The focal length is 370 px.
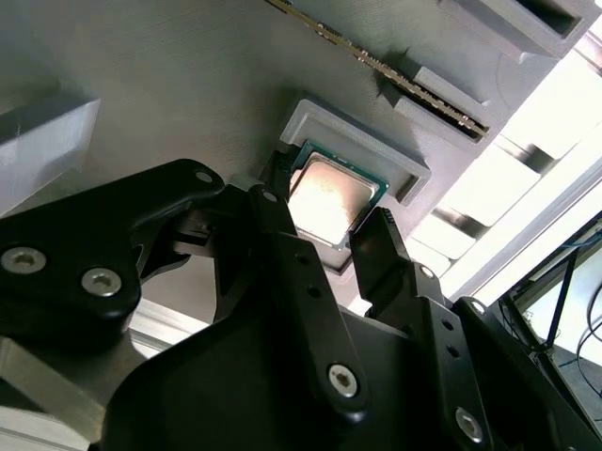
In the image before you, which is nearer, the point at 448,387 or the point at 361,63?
the point at 448,387

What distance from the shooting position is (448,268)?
19.1cm

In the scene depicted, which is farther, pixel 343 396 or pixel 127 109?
pixel 127 109

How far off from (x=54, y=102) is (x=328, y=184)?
0.336 feet

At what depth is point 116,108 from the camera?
144 mm

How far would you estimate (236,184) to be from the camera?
4.79 inches

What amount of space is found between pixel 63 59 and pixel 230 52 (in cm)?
6.2

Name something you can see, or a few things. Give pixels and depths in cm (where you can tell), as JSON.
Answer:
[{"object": "memory stick", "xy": [394, 71]}, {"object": "cpu", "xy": [331, 194], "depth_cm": 14.6}]

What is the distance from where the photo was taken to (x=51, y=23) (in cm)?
12.9

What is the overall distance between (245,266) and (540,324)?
1379mm

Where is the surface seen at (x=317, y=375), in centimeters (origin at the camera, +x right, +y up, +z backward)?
(0.3, -2.5, -6.2)

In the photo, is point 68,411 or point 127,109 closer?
point 68,411

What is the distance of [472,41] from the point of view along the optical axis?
0.128 meters

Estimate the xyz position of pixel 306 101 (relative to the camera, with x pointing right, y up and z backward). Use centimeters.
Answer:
(0.2, 4.3, -12.9)

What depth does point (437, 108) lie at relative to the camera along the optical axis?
4.57 inches

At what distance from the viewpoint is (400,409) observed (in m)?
0.070

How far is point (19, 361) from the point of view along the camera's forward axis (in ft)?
0.198

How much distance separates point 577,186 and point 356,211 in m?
0.102
